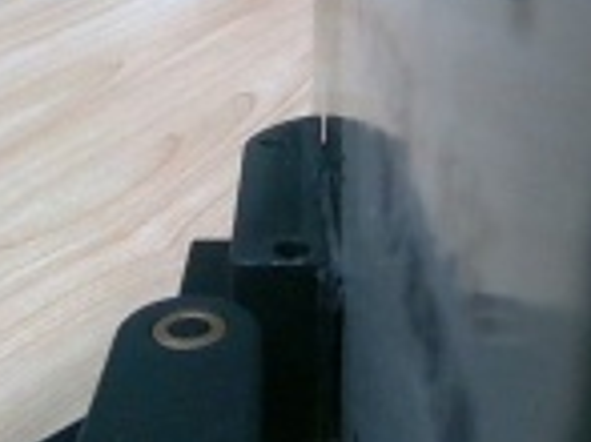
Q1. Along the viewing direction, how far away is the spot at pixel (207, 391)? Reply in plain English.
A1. The distance from the camera to the spot at pixel (207, 391) comes out to 7.5 centimetres.

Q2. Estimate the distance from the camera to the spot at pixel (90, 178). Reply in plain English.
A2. The scene depth at the spot at pixel (90, 178) is 32.9 centimetres.

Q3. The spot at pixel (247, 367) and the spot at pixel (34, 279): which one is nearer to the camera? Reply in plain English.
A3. Looking at the spot at pixel (247, 367) and the spot at pixel (34, 279), the camera sits closer to the spot at pixel (247, 367).

